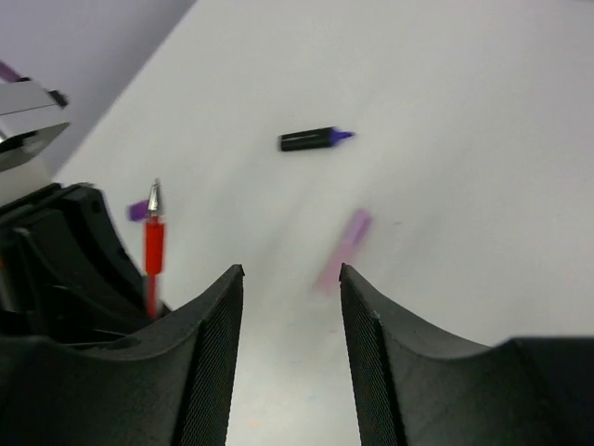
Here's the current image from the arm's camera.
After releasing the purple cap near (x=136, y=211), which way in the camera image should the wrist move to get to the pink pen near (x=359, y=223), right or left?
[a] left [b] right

b

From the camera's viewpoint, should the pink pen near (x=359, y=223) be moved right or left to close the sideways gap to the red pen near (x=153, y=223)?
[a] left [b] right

a

